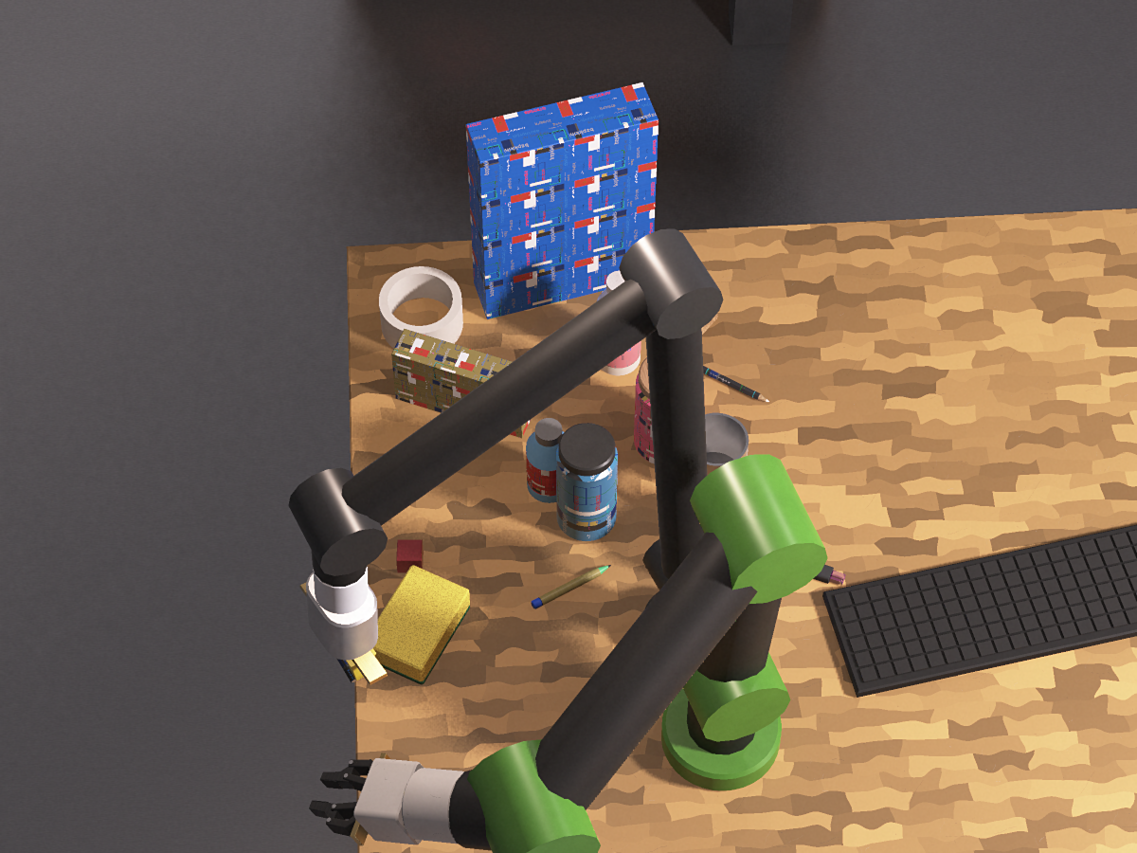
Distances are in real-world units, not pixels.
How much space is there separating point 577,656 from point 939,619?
398mm

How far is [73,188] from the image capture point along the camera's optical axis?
4.381 meters

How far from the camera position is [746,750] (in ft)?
9.540

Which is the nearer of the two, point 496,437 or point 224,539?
point 496,437

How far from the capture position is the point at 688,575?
8.471ft

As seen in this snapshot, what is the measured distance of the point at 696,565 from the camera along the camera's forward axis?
2.582 metres

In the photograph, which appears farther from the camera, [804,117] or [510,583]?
[804,117]

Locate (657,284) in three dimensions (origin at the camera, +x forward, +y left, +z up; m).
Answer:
(2.431, -0.078, 0.125)

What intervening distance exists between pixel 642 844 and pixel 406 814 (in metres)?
0.355

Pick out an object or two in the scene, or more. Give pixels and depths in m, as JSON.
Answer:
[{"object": "block", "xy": [408, 554], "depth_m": 3.050}]

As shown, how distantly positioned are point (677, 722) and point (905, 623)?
28.5 cm

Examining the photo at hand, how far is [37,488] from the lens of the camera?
4068 mm

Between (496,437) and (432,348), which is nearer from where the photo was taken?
(496,437)

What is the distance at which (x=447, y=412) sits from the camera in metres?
2.488

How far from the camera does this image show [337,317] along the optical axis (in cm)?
423.9

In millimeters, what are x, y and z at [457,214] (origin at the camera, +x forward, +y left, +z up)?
(4350, 176, 334)

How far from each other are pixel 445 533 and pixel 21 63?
69.57 inches

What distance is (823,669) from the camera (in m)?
3.001
